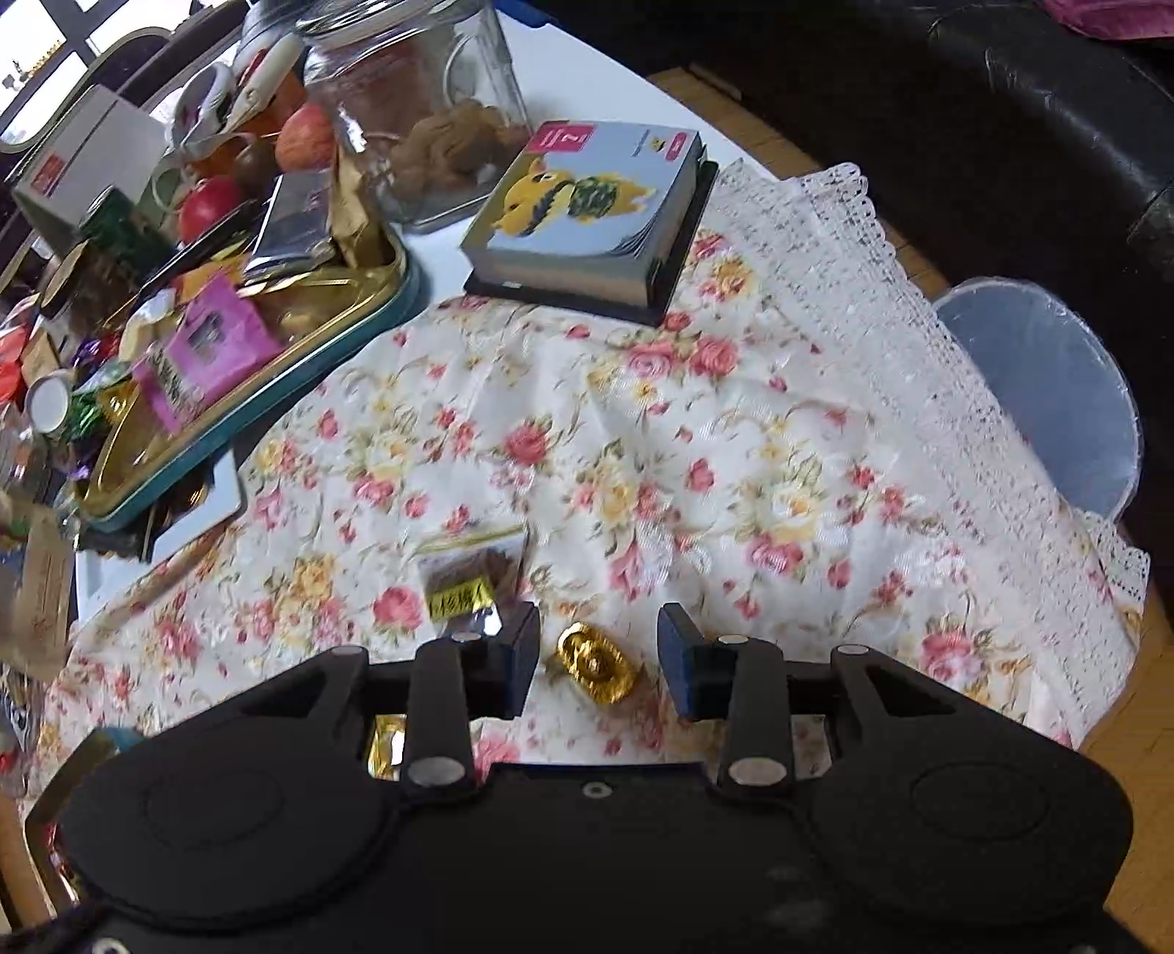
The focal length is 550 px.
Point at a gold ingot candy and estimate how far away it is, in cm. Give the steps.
Pixel: (596, 665)
Edge pixels: (563, 630), (627, 696)
Apparent size = √((627 − 563)² + (696 − 630)²) = 92 px
Physical size ≈ 3.9 cm
Distance = focal length × physical size ÷ apparent size = 550 × 3.9 ÷ 92 = 23.3 cm
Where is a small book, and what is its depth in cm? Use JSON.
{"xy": [588, 213], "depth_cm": 27.8}
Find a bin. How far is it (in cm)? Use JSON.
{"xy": [1050, 397], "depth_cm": 32.0}
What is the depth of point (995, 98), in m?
0.347
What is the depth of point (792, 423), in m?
0.249
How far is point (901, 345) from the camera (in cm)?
25.5
